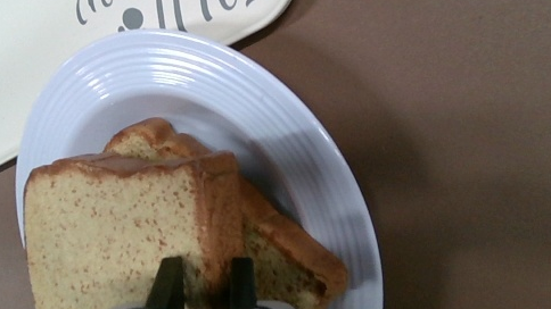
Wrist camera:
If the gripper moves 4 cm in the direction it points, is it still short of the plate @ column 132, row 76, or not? yes
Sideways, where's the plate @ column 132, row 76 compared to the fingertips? left by 4 cm
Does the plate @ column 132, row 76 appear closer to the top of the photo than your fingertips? yes
